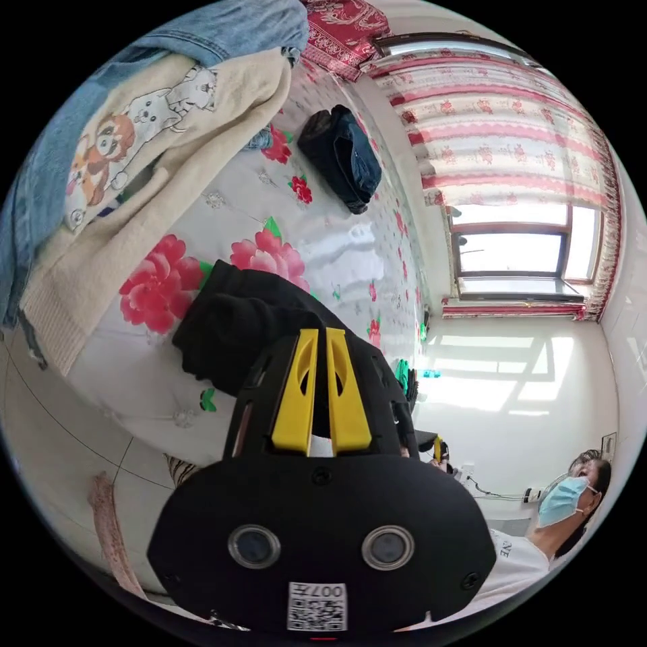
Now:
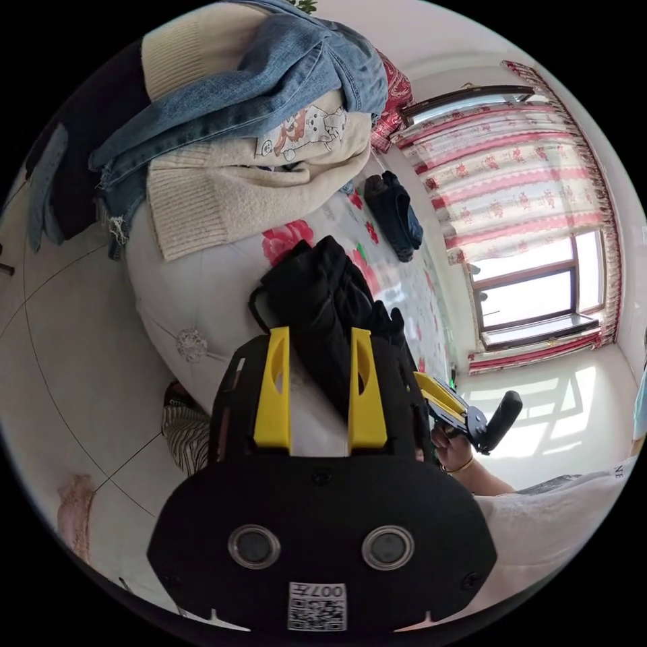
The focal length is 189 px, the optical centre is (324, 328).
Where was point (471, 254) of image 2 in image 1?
[451, 197]
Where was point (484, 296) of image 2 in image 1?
[464, 241]
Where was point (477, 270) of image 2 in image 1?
[457, 213]
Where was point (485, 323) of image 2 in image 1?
[462, 268]
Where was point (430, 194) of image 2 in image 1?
[407, 127]
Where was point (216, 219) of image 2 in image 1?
[72, 326]
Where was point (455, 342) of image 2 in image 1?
[429, 284]
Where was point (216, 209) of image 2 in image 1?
[68, 315]
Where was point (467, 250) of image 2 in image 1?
[447, 192]
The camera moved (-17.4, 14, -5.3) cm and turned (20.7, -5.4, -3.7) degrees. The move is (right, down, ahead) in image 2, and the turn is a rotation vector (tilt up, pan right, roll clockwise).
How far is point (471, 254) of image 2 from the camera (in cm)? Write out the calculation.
Match in image 1: (451, 197)
Lens distortion: too large to triangulate
Depth by eye ≈ 159.4 cm
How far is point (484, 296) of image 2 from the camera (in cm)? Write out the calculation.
Match in image 1: (464, 241)
Lens distortion: too large to triangulate
Depth by eye ≈ 199.2 cm
